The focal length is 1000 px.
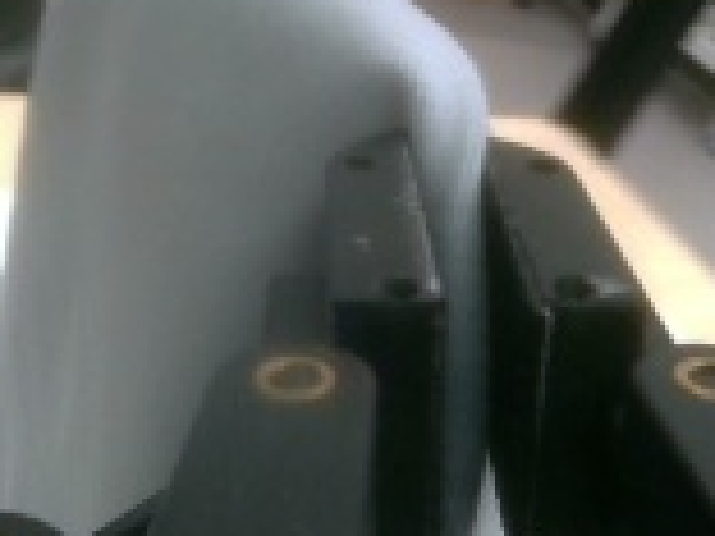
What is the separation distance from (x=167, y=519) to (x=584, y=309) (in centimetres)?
3.5

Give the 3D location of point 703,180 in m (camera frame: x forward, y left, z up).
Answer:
(2.461, -0.852, 0.217)

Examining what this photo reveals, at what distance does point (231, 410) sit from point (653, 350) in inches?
1.28

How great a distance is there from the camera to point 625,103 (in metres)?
1.39

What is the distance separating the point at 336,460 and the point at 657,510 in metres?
0.02

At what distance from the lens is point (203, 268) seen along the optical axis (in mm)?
122

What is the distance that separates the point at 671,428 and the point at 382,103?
0.05 m

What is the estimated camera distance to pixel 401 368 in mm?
78

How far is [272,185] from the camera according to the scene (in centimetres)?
11.1

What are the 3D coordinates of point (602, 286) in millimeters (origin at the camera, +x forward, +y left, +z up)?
(79, -19, -1)

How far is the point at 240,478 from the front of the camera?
0.06 metres

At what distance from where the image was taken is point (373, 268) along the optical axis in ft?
0.27

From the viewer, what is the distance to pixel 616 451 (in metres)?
0.08

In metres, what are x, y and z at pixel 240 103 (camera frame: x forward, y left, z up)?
(0.114, 0.014, 0.019)

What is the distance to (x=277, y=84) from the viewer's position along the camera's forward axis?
109 millimetres

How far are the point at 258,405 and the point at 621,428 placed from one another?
28 millimetres

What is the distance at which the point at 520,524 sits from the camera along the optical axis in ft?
0.28
